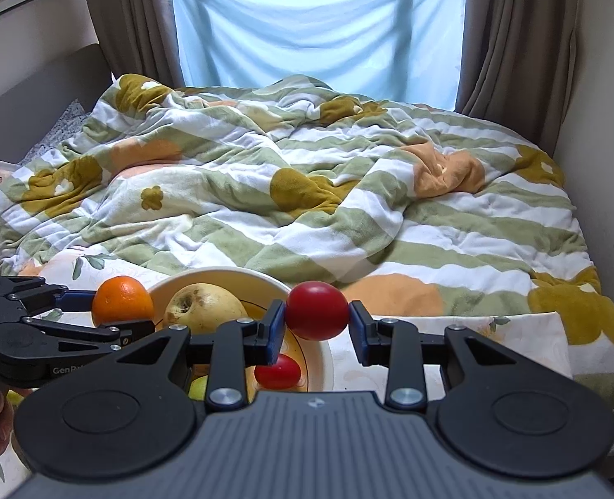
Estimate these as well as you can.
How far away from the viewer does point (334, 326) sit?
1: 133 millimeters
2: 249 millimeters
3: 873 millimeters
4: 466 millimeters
1: 133 millimeters
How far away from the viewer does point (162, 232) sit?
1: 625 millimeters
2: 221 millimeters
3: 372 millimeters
1: 625 millimeters
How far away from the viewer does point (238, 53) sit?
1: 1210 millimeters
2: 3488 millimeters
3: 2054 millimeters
1: 1210 millimeters
